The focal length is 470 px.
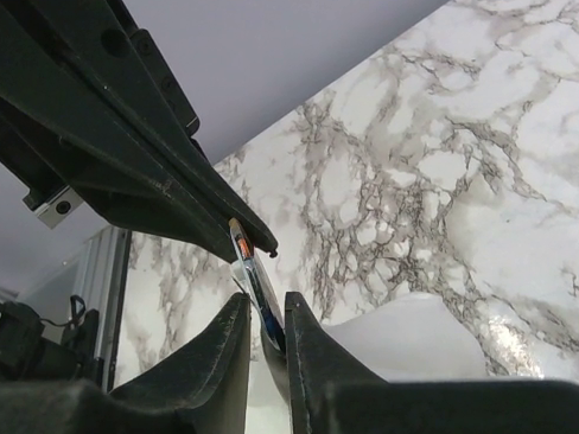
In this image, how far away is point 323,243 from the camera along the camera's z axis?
49.0cm

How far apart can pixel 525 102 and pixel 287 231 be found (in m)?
0.274

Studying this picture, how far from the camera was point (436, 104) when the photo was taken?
51.7 centimetres

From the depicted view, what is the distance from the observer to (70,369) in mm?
589

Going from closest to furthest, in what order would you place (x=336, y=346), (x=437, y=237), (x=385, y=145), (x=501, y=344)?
(x=336, y=346), (x=501, y=344), (x=437, y=237), (x=385, y=145)

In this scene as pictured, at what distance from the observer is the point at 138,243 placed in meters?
0.727

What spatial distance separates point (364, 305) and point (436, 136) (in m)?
0.197

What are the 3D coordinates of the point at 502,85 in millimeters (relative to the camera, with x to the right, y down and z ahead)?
(215, -132, 476)

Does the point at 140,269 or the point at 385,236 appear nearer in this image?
the point at 385,236

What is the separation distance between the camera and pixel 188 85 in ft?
2.198

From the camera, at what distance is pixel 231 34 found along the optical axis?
63.7cm

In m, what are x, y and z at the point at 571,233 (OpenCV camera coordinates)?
(0.211, 0.012, 0.346)

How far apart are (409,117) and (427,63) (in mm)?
90

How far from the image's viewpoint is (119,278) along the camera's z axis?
0.700m

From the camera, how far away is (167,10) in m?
0.604

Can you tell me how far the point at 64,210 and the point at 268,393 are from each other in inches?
11.18

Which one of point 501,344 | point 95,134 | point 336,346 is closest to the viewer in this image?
point 336,346

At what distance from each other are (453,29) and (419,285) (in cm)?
35.5

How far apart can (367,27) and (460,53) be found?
0.550 feet

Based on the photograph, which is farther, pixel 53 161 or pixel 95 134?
pixel 53 161

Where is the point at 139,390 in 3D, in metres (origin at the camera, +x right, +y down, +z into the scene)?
(-0.024, 0.028, 0.072)

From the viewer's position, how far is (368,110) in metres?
0.582

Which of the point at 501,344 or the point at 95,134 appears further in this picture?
the point at 501,344
